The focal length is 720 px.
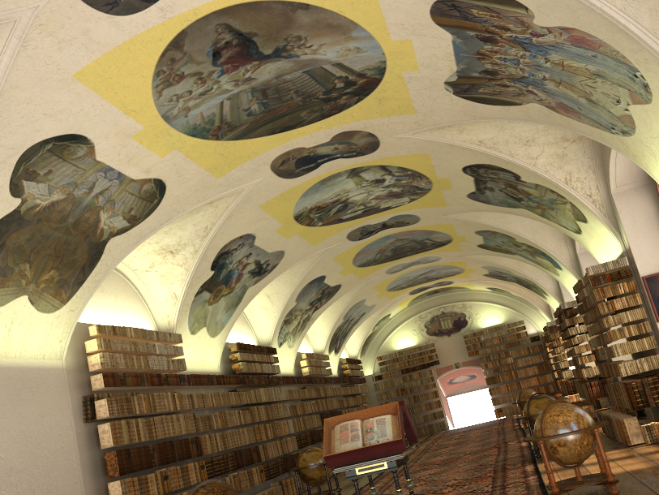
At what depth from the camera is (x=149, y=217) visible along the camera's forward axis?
46.9 feet

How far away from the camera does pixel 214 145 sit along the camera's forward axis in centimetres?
1349

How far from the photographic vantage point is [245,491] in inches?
812

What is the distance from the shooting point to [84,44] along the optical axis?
934 cm

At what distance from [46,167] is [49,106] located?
51.2 inches

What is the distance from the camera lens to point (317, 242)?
22.2 meters

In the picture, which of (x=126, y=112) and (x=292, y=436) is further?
(x=292, y=436)

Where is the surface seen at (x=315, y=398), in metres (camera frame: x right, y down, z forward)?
(-0.57, 6.16, 29.37)

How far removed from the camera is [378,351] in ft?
139

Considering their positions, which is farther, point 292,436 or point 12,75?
point 292,436

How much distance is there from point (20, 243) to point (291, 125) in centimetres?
539

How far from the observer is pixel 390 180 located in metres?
18.6

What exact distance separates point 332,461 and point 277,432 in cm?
1226

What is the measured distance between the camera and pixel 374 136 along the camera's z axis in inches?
602

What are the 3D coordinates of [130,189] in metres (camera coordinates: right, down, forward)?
(-3.65, -1.06, 13.10)

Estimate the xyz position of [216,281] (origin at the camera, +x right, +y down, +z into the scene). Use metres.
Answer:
(-3.02, 0.90, 19.02)

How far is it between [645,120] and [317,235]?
12.3 meters

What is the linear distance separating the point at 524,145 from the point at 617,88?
5430mm

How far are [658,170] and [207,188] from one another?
333 inches

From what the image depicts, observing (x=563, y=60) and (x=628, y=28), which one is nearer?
(x=628, y=28)

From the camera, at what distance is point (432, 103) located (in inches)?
530

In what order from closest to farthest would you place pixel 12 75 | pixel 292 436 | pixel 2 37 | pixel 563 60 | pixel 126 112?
pixel 2 37 < pixel 12 75 < pixel 563 60 < pixel 126 112 < pixel 292 436

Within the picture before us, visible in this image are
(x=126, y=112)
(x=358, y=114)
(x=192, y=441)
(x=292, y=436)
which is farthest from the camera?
(x=292, y=436)
